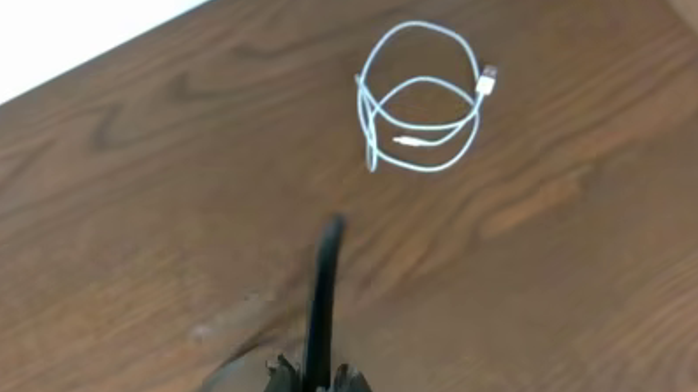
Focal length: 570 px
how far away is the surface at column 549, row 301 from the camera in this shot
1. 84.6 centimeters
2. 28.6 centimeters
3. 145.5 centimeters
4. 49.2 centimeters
4. 49.2 centimeters
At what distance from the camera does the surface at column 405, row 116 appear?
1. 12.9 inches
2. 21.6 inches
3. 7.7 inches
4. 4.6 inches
2. 21.6 inches
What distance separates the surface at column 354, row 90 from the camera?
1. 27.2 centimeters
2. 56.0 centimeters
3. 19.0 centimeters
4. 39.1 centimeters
2. 56.0 centimeters
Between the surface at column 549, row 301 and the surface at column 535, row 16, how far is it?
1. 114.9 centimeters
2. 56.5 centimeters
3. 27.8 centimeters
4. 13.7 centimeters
3. 27.8 centimeters
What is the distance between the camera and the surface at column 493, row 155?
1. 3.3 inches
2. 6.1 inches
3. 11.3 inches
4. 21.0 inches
4. 21.0 inches
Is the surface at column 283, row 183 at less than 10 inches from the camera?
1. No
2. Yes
1. No
